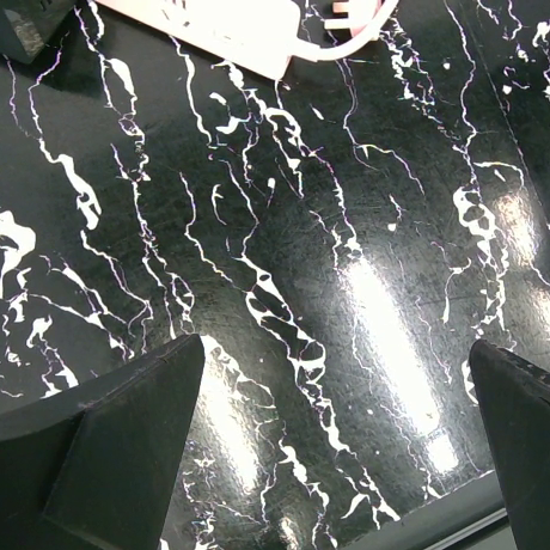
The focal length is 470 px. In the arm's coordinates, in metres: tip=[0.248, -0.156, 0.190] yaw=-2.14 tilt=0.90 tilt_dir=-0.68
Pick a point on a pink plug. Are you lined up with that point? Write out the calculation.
Pink plug: at (354, 20)
Where the gripper would land if lowered straight down: (305, 325)
Gap right in the picture ~ 0.027 m
Gap up in the picture ~ 0.200 m
Picture right, in the arm's axes = (cos(yaw), sin(yaw)) = (cos(-2.14), sin(-2.14)) = (-0.539, -0.842)
Picture up, in the arm's axes = (-sin(yaw), cos(yaw)) = (0.842, -0.539)
Move = gap right * picture right + gap up * picture up = 0.027 * (-0.539, -0.842) + 0.200 * (0.842, -0.539) = (0.154, -0.131) m
Target = tip + move = (0.248, -0.156) + (0.154, -0.131) = (0.402, -0.287) m
Distance to move = sqrt(0.154**2 + (-0.131)**2) = 0.202 m
Lined up (within 0.02 m)? 0.202 >= 0.02, so no
